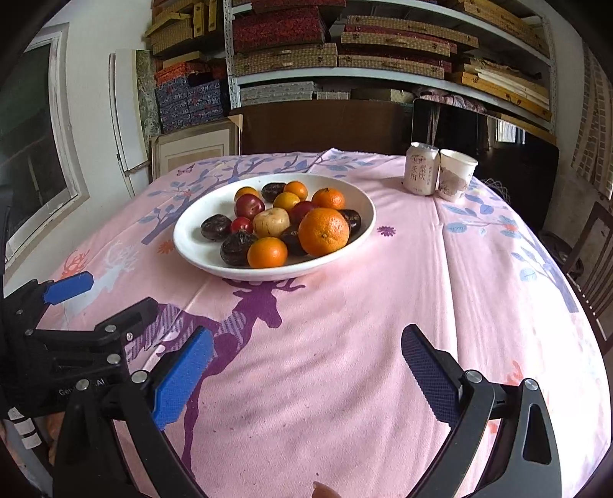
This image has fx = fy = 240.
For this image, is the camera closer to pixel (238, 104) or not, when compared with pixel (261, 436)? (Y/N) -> N
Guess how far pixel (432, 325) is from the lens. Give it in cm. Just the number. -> 18.2
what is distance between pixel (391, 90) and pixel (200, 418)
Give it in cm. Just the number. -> 132.3
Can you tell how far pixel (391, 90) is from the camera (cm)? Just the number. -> 89.3
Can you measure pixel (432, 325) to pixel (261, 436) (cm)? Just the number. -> 16.4
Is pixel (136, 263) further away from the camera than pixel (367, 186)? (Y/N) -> N
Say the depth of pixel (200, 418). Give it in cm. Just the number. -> 13.1
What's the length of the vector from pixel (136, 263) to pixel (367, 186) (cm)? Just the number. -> 40.6
